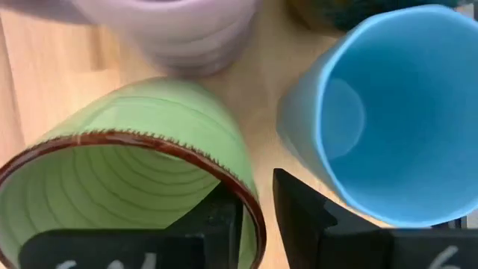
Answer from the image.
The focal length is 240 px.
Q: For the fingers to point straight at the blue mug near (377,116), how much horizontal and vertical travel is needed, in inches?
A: right by 3.4 in / up by 0.4 in
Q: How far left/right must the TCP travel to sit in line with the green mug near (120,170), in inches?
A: left by 3.2 in
